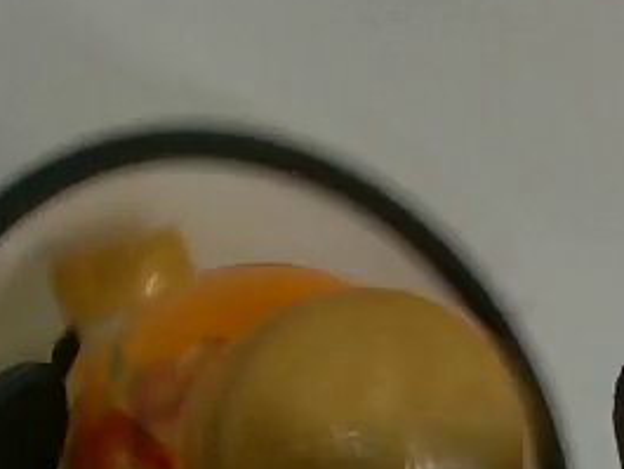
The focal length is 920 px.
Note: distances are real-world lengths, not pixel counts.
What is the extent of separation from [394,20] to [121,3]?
0.300 ft

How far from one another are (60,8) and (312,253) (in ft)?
0.396

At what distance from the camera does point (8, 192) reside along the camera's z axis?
215 millimetres

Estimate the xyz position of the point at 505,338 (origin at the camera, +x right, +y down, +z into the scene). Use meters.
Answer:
(0.061, 0.033, 0.286)

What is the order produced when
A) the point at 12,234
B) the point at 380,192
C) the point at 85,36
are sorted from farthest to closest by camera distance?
the point at 85,36, the point at 380,192, the point at 12,234

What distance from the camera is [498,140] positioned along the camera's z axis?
301 millimetres

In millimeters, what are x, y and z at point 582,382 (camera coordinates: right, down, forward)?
(115, 63, 380)

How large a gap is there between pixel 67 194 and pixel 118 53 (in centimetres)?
10.9

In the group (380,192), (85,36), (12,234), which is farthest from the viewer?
(85,36)

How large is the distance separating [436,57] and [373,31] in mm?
21

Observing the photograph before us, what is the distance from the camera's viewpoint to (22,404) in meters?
0.135

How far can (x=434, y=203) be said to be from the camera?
32.9cm

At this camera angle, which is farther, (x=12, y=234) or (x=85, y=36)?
(x=85, y=36)

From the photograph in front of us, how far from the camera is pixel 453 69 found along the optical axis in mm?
287

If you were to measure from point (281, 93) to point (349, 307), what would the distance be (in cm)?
20.1

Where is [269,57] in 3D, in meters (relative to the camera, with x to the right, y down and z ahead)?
(-0.013, -0.057, 0.305)

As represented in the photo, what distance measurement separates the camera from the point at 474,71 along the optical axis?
0.285 metres

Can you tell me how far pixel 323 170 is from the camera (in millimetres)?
271

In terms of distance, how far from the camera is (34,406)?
140 millimetres

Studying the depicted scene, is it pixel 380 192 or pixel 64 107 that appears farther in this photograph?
pixel 64 107

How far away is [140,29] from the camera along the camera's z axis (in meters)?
0.313

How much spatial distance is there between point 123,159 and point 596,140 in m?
0.147
